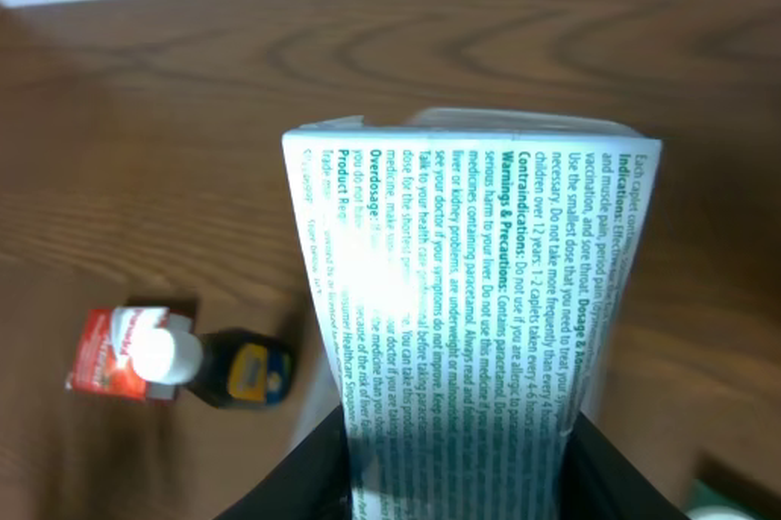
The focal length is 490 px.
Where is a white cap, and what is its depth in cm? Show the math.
Position in the image: (166, 349)
Endpoints: (161, 383), (170, 329)
Span in the image = √((170 − 161)² + (383 − 329)²) = 55 px
Physical span ≈ 3.0 cm
Depth = focal length × physical span / span in the image = 490 × 3.0 / 55 = 26.7 cm
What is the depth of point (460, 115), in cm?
39.5
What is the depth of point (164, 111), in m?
0.51
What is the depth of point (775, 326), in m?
0.28
